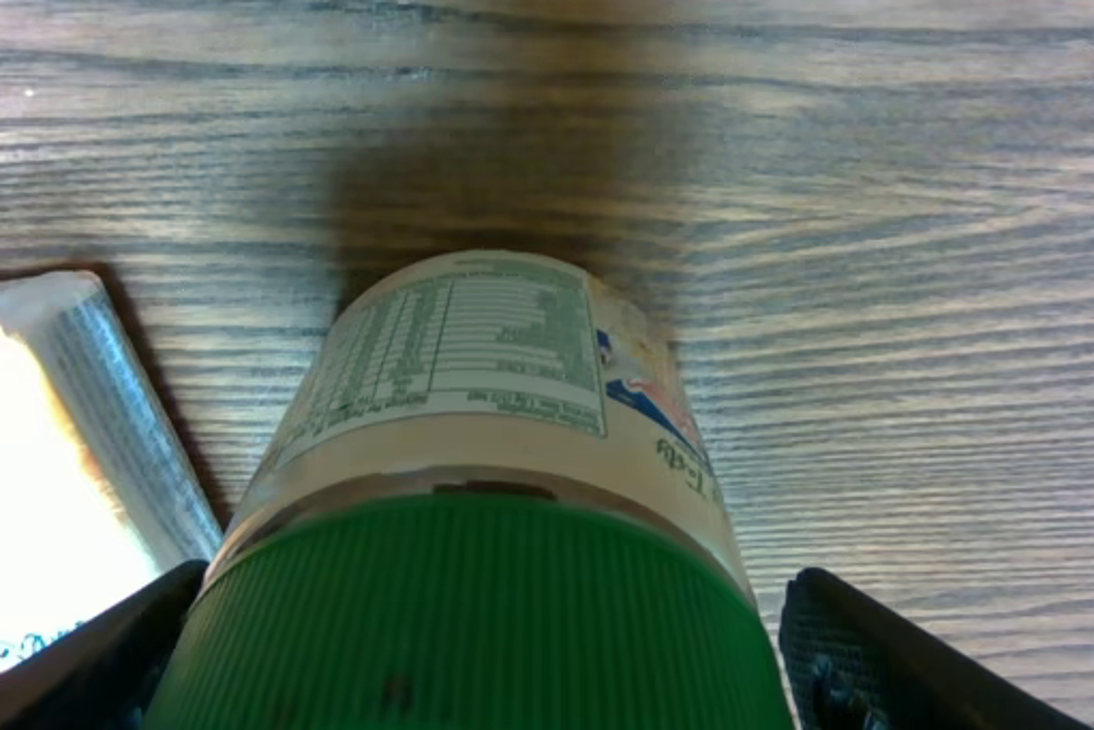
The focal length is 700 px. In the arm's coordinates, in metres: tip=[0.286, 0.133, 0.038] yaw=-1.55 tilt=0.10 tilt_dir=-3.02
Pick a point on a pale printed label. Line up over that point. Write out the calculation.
Pale printed label: pixel (474, 371)
Going straight down, the gripper lands at: (510, 407)
Offset right in the picture ≈ -0.004 m
Offset up in the picture ≈ 0.032 m
Picture right, in the arm's axes = (cos(yaw), sin(yaw)) = (cos(-1.55), sin(-1.55)) = (0.021, -1.000)
Picture up, in the arm's axes = (-sin(yaw), cos(yaw)) = (1.000, 0.021)
Move = offset right × picture right + offset up × picture up = -0.004 × (0.021, -1.000) + 0.032 × (1.000, 0.021) = (0.032, 0.005) m
Target = tip + move = (0.286, 0.133) + (0.032, 0.005) = (0.318, 0.138) m
Length of the move = √(0.032² + 0.005²) = 0.032 m
Lined up already (within 0.02 m)? 0.032 ≥ 0.02, so no
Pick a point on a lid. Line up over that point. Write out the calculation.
Lid: pixel (474, 628)
Going straight down, the gripper lands at: (510, 407)
Offset right in the picture ≈ -0.003 m
Offset up in the picture ≈ 0.029 m (measured parallel to the ground, though from here the point appears below the landing spot)
Picture right, in the arm's axes = (cos(yaw), sin(yaw)) = (cos(-1.55), sin(-1.55)) = (0.021, -1.000)
Picture up, in the arm's axes = (-sin(yaw), cos(yaw)) = (1.000, 0.021)
Move = offset right × picture right + offset up × picture up = -0.003 × (0.021, -1.000) + 0.029 × (1.000, 0.021) = (0.029, 0.004) m
Target = tip + move = (0.286, 0.133) + (0.029, 0.004) = (0.315, 0.137) m
Length of the move = √(0.029² + 0.004²) = 0.029 m
Lined up already (within 0.02 m)? 0.029 ≥ 0.02, so no
